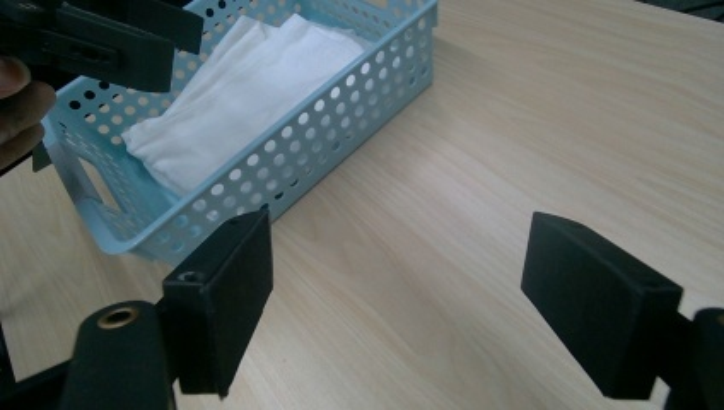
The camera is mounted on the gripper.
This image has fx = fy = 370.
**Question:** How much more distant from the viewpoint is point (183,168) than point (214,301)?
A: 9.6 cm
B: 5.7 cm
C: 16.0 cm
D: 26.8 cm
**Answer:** D: 26.8 cm

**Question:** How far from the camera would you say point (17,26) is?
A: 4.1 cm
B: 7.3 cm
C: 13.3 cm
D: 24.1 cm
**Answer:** C: 13.3 cm

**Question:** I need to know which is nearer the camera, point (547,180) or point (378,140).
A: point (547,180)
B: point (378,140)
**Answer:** A: point (547,180)

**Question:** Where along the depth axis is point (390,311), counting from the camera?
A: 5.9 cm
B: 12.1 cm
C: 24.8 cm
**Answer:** C: 24.8 cm

